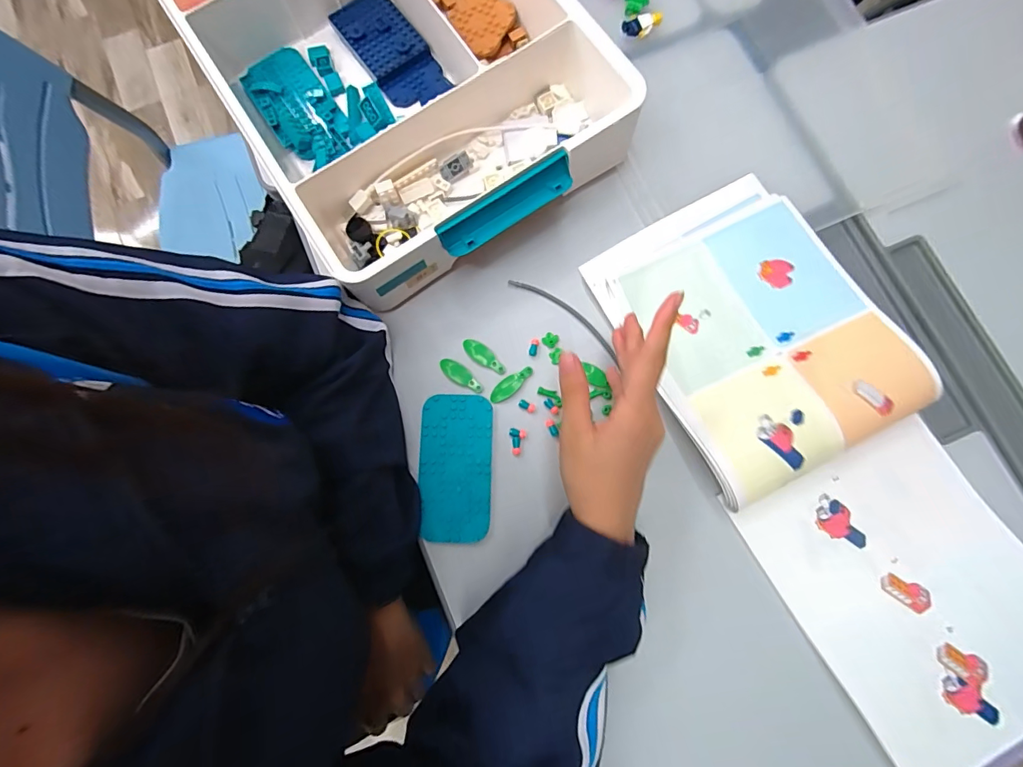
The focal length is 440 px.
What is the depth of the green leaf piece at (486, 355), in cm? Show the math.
Endpoints: (462, 342), (505, 371)
True span ≈ 4.8 cm
Apparent span = sqrt((505 - 462)^2 + (371 - 342)^2) = 52 px
Depth = focal length * true span / apparent span = 440 * 4.8 / 52 = 40.6 cm
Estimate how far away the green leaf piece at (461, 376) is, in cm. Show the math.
Endpoints: (439, 362), (482, 389)
True span ≈ 4.7 cm
Apparent span = sqrt((482 - 439)^2 + (389 - 362)^2) = 51 px
Depth = focal length * true span / apparent span = 440 * 4.7 / 51 = 40.5 cm
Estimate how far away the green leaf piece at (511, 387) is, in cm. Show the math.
Endpoints: (491, 402), (531, 367)
True span ≈ 4.8 cm
Apparent span = sqrt((531 - 491)^2 + (402 - 367)^2) = 53 px
Depth = focal length * true span / apparent span = 440 * 4.8 / 53 = 39.8 cm
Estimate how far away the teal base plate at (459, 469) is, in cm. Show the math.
Endpoints: (456, 393), (452, 544)
True span ≈ 13.2 cm
Apparent span = sqrt((456 - 452)^2 + (544 - 393)^2) = 151 px
Depth = focal length * true span / apparent span = 440 * 13.2 / 151 = 38.5 cm
